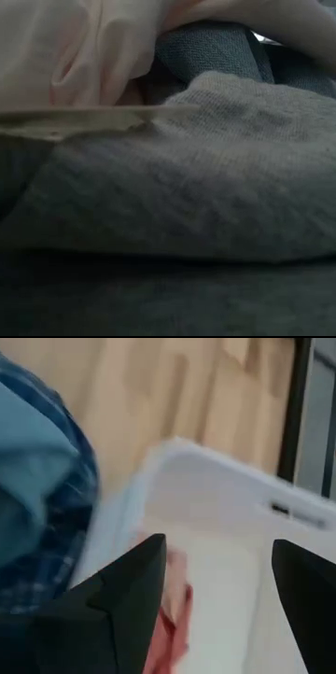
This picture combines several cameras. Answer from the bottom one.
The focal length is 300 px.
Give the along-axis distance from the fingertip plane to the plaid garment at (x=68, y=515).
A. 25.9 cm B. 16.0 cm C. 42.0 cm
B. 16.0 cm
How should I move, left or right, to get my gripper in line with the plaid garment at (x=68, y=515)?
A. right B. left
B. left
